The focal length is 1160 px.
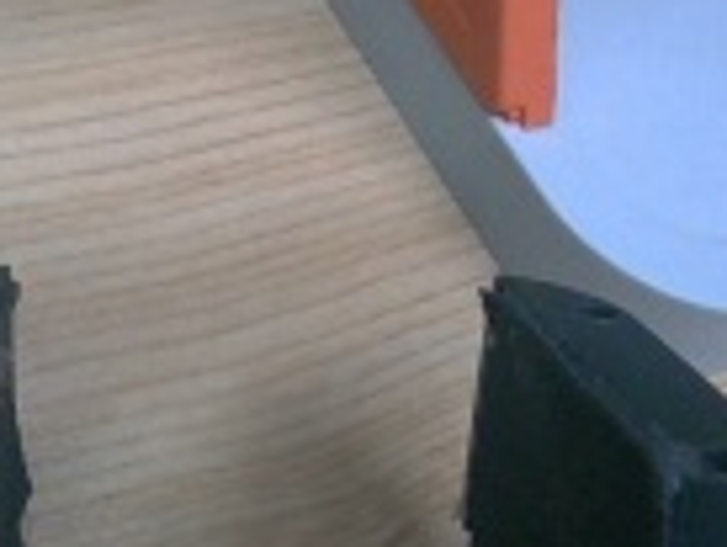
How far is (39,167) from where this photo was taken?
0.124 meters

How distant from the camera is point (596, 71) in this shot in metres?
0.149

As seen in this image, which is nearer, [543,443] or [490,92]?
[543,443]

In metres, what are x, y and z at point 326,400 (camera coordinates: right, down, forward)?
(-0.004, 0.013, 0.119)

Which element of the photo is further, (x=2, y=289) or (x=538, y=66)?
(x=538, y=66)

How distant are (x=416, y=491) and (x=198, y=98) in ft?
0.173

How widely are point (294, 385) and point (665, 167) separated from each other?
2.10 inches

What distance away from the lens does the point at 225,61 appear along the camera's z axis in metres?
0.141

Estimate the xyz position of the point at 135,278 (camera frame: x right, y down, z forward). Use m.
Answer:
(-0.024, 0.001, 0.120)

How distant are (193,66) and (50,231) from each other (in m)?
0.030

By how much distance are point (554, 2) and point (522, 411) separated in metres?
0.054

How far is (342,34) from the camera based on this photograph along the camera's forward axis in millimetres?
149

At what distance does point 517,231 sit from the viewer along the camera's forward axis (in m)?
0.132

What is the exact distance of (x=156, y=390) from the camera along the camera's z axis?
11.4 cm

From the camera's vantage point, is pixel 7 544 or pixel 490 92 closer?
pixel 7 544

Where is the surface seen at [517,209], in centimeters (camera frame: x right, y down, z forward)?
(1.6, -0.7, 13.1)

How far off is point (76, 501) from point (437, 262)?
0.165 feet

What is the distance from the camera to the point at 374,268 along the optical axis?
0.130 metres

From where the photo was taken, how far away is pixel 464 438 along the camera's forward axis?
0.122 metres

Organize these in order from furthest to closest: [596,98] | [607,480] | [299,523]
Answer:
1. [596,98]
2. [299,523]
3. [607,480]

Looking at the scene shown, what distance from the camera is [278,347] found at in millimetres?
121

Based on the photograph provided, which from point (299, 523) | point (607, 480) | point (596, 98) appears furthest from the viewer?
point (596, 98)

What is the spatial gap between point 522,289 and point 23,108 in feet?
0.207
